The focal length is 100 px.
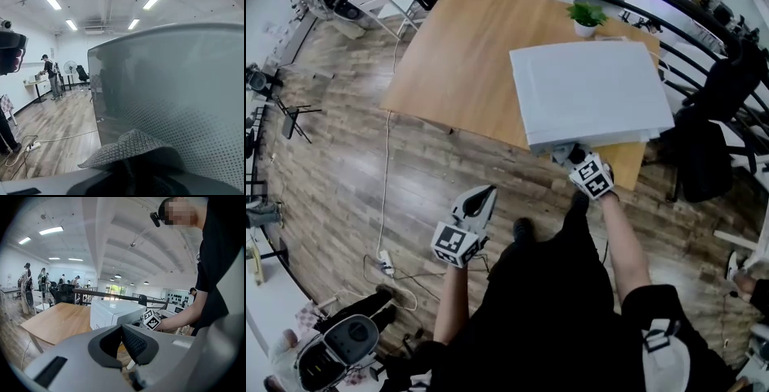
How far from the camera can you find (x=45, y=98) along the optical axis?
363.6 cm

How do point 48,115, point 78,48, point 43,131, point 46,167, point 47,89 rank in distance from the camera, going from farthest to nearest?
point 78,48
point 47,89
point 48,115
point 43,131
point 46,167

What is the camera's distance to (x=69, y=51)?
16.327 ft

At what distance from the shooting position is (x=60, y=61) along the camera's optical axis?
4.97 metres

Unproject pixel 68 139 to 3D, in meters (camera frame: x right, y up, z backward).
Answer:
(-0.837, -0.619, -1.421)

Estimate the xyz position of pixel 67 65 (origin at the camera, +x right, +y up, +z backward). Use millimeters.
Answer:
(-2750, 1666, -4895)

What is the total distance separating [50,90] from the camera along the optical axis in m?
4.58

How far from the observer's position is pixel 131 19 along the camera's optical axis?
4620 millimetres

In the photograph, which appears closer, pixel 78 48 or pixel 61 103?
pixel 61 103

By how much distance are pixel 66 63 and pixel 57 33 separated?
1.72 meters

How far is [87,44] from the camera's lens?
506.0 centimetres

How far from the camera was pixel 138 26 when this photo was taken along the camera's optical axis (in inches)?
187.20

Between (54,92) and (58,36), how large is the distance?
3.21 metres

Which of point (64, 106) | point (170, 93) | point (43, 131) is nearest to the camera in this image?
point (170, 93)

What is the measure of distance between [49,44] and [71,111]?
4.02 metres

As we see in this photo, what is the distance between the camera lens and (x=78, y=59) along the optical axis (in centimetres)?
513.9

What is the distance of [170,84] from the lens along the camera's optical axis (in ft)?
0.24

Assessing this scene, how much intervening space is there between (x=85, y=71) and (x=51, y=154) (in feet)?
15.81

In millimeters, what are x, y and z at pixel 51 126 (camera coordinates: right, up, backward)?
(-1418, -530, -1791)

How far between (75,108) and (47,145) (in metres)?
1.31

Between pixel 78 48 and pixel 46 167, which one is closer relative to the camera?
pixel 46 167

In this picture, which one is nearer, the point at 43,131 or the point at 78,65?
the point at 43,131

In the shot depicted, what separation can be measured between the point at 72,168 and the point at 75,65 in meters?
5.07
